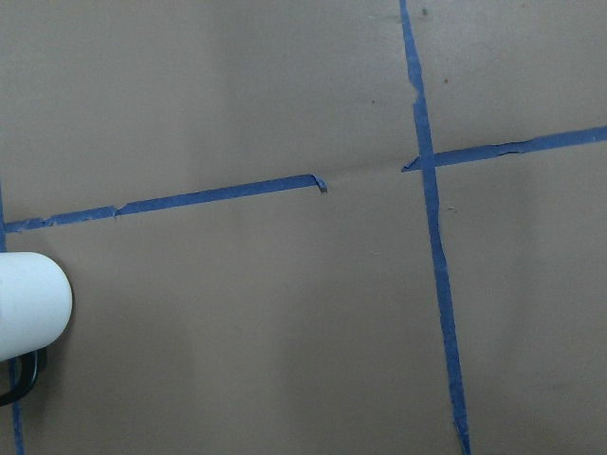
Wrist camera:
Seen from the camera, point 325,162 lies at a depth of 34.7 cm.
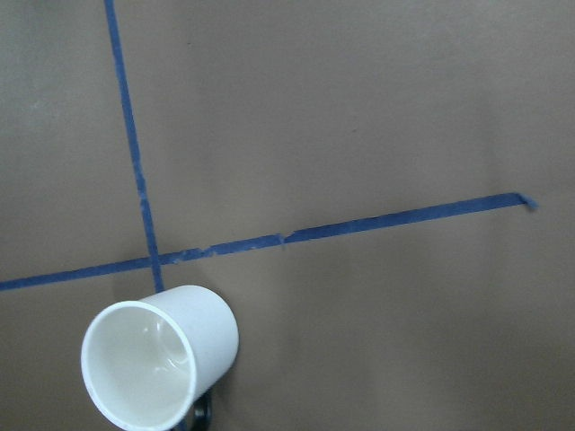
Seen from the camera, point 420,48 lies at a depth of 31.4 cm.
